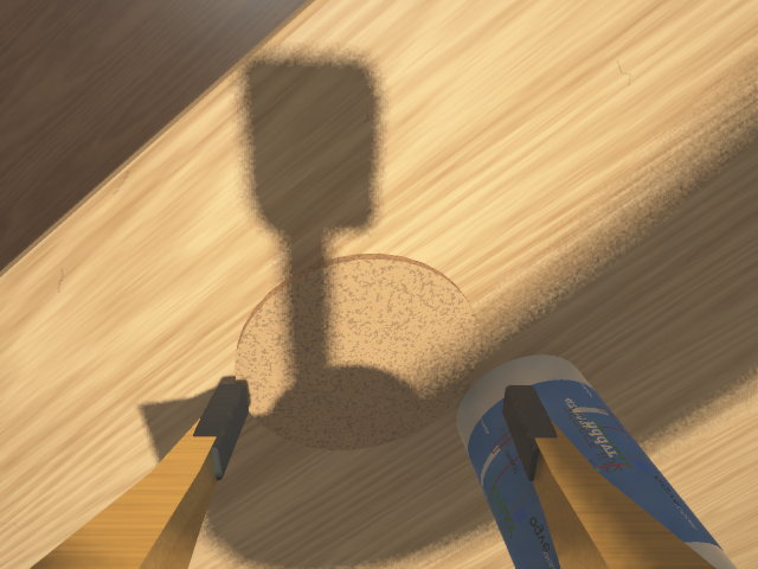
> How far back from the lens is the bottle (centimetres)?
~15.7 cm
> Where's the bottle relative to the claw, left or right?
Right
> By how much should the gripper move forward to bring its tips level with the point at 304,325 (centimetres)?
~0.5 cm
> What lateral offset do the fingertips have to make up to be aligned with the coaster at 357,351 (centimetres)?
0.7 cm to the left
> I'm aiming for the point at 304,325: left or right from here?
Left
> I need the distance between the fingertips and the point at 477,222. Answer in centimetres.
~7.0 cm
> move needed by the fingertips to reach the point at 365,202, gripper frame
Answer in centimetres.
0.3 cm to the left; 6.9 cm up; 0.6 cm forward
